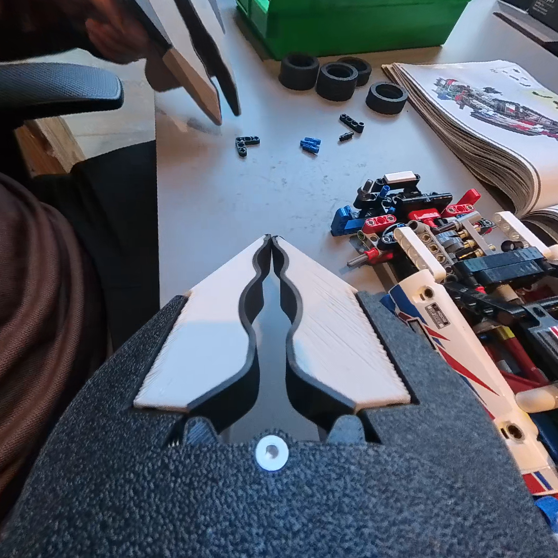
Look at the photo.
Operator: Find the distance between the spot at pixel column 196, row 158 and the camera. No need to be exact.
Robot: approx. 10 inches
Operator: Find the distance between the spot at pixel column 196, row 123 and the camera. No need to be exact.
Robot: approx. 11 inches
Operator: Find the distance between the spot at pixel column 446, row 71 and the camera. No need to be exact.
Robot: approx. 14 inches
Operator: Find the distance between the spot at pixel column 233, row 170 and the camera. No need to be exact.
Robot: approx. 10 inches
